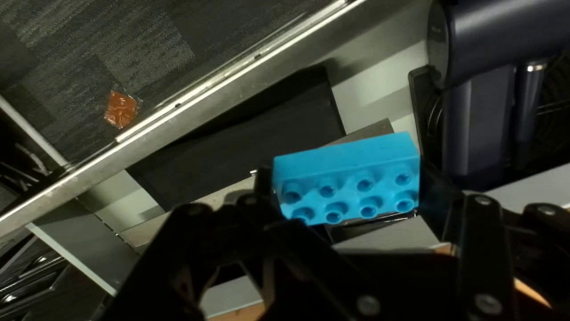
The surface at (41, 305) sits 52 cm from the camera.
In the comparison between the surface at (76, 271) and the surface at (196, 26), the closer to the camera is the surface at (76, 271).
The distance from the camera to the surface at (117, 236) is 41 cm.
